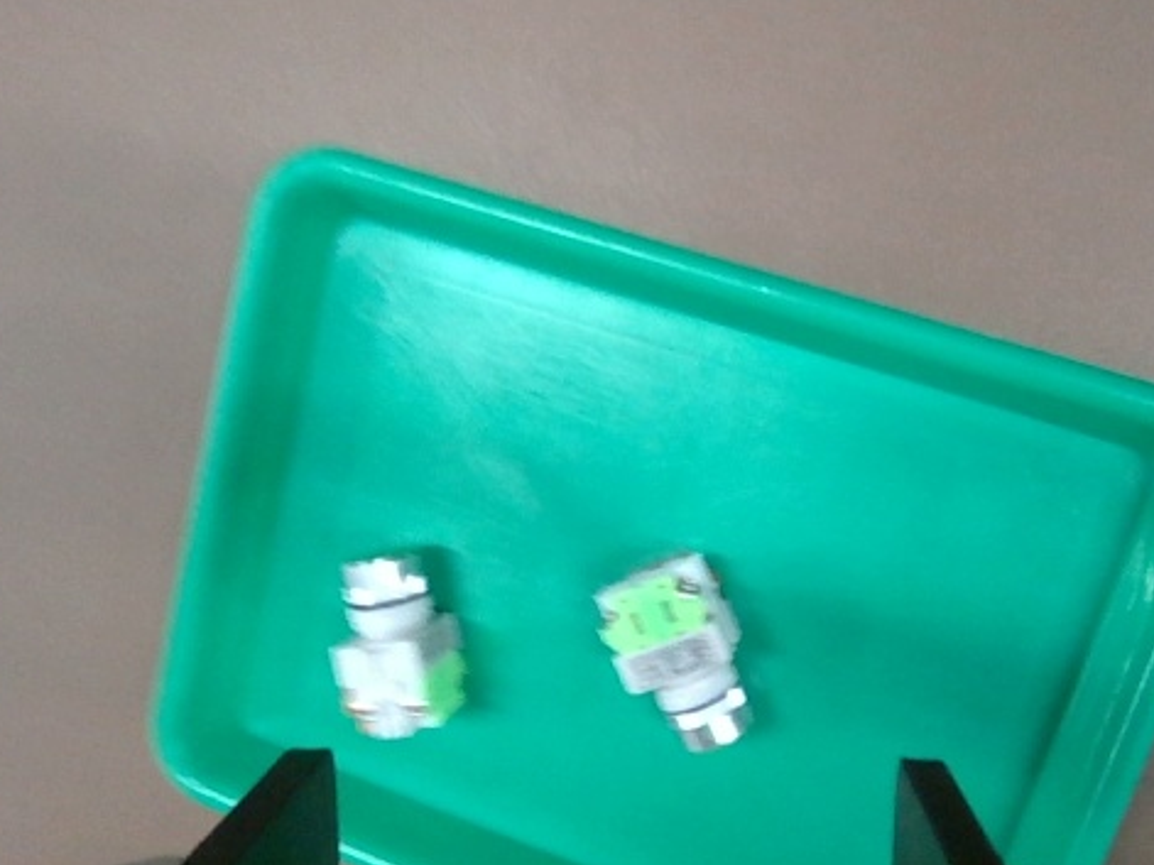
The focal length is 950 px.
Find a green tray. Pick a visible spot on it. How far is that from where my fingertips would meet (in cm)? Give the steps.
Where the fingertips would meet: pixel (617, 813), depth ≈ 16.4 cm
Green tray: pixel (966, 518), depth ≈ 32.0 cm
Ahead = object depth - fingertip depth = 32.0 - 16.4 = 15.6 cm
Right of the fingertips ≈ 10.8 cm
Down from the fingertips ≈ -4.1 cm
Distance = √(ahead² + right² + down²) = √(15.6² + 10.8² + (-4.1)²) = 19.4 cm
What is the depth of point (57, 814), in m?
0.406
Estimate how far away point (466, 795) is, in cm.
37.0
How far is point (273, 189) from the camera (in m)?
0.323
